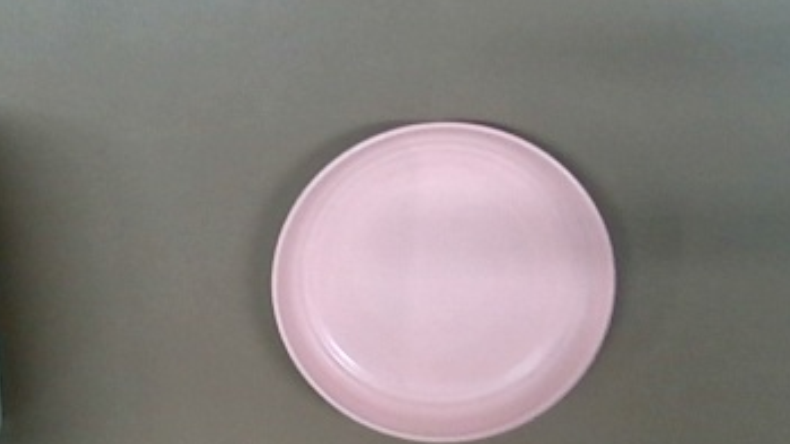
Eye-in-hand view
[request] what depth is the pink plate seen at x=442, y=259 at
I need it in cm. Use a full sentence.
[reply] The pink plate seen at x=442, y=259 appears at a camera distance of 53.0 centimetres.
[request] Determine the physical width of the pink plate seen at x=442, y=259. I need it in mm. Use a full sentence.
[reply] The span of the pink plate seen at x=442, y=259 from edge to edge is 200 millimetres.
